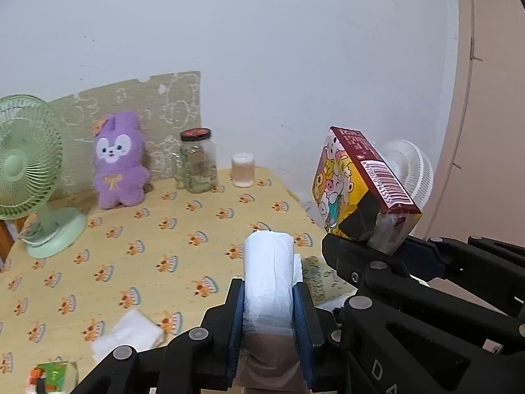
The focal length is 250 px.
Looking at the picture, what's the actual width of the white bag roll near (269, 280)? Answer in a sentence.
I'd put it at 0.9 inches.
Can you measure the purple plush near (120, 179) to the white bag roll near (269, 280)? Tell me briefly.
About 20.2 inches apart.
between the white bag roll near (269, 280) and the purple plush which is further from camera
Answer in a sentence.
It's the purple plush.
